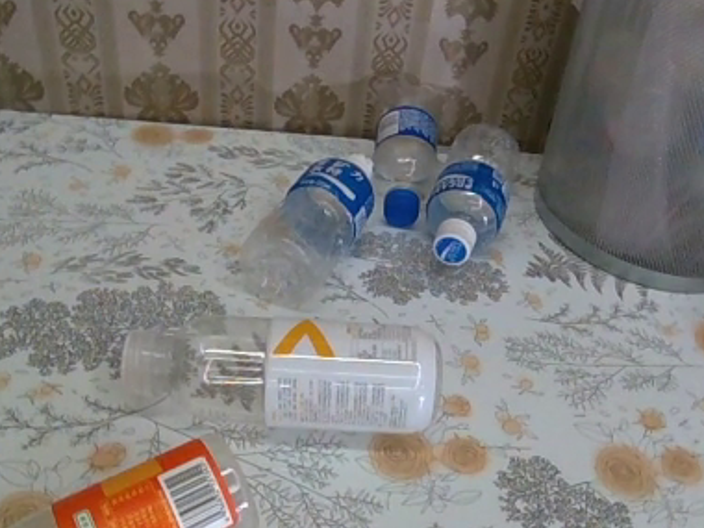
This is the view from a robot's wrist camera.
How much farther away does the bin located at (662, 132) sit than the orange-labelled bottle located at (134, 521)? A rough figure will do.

0.19 m.

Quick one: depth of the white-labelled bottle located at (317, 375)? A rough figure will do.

Estimated at 0.41 m.

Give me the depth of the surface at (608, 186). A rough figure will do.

It's about 0.57 m away.

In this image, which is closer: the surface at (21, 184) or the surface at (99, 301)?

The nearer one is the surface at (99, 301).

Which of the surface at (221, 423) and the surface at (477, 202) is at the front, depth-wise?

Closer: the surface at (221, 423)

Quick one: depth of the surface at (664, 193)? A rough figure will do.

That's 0.55 m.

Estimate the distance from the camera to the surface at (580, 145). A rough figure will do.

About 0.59 m.

